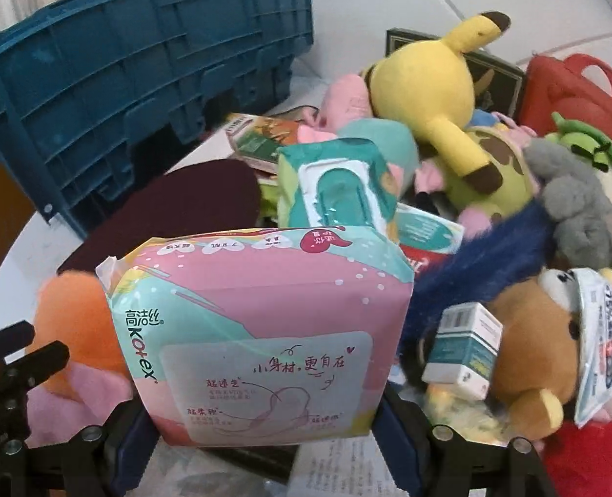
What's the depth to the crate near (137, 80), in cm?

23.8 cm

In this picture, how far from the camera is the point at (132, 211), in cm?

28.3 cm

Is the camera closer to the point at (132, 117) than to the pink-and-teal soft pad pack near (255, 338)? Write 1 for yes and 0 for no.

0

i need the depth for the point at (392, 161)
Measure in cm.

30.4 cm

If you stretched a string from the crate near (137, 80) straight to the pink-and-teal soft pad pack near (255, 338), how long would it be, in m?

0.302 m

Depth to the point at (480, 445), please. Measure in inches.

2.6 in

